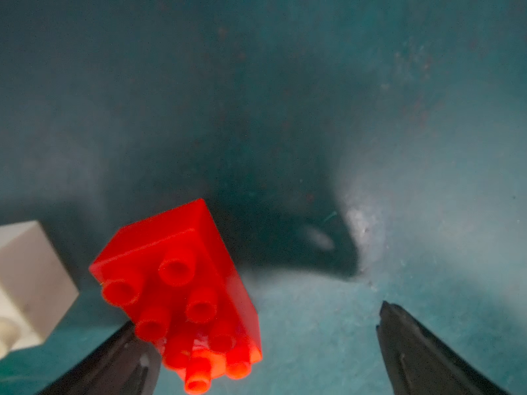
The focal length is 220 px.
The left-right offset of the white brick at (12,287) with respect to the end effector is 2.9 inches to the left.
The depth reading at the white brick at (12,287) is 2.5 inches.
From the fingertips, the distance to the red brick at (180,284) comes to 2.1 inches.
